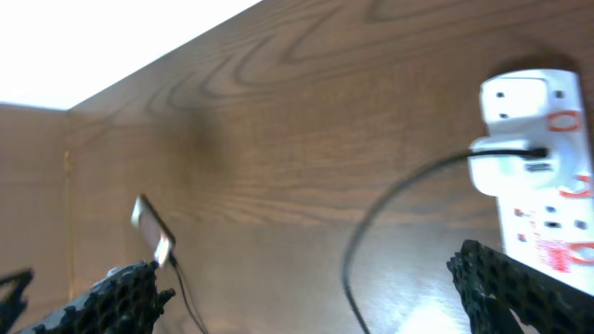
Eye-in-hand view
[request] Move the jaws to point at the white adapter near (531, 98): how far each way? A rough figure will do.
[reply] Right 201 millimeters / up 18 millimeters
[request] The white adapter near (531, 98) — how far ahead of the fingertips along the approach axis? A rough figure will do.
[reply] 185 millimeters
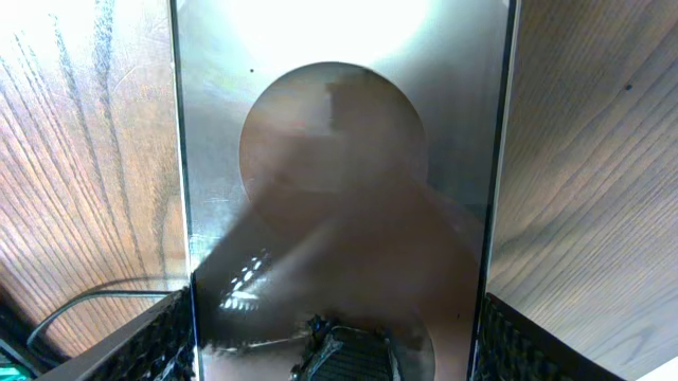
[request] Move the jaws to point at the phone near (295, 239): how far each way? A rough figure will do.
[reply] Left 11 millimeters / up 24 millimeters
